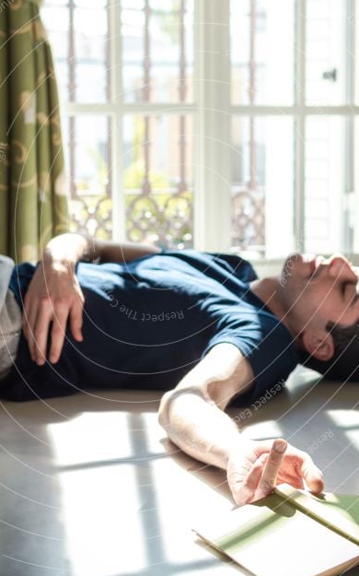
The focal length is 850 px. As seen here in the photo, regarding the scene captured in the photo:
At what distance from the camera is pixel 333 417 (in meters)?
1.38

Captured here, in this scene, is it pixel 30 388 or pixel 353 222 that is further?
pixel 353 222

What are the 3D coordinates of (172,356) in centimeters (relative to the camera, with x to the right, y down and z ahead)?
(-1, 12, 146)

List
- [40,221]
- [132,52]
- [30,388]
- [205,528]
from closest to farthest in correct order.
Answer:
[205,528], [30,388], [40,221], [132,52]

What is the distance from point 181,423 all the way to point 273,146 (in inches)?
64.3

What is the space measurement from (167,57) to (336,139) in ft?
1.98

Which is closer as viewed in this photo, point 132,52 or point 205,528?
point 205,528

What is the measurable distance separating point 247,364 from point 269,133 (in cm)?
149

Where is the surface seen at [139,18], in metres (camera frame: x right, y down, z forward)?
(-0.11, -0.76, 2.37)

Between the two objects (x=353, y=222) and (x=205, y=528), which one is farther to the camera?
(x=353, y=222)

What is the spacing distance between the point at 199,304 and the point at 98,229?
1.02 m

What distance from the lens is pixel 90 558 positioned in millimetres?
938

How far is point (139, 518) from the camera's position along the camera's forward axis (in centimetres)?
103

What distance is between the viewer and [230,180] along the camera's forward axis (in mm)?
2455

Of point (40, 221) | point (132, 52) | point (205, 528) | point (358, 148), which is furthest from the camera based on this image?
point (132, 52)

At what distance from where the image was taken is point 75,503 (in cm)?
107

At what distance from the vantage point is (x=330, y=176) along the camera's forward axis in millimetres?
2727

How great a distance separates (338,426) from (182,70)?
142cm

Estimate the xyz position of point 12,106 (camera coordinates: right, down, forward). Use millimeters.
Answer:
(-412, -447, 2076)

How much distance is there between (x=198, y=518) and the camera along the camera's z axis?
102 cm

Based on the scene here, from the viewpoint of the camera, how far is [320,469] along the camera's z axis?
118cm

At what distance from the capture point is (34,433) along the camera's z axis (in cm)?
127

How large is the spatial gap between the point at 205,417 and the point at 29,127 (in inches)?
45.3
